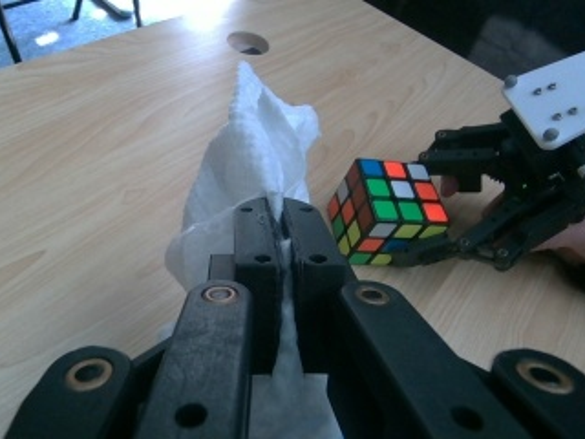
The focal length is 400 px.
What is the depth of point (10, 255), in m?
0.256
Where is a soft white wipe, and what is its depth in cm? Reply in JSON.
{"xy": [253, 165], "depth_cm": 11.0}
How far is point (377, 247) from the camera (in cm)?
27.8
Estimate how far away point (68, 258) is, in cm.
26.1
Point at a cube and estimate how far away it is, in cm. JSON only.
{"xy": [384, 207], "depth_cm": 25.9}
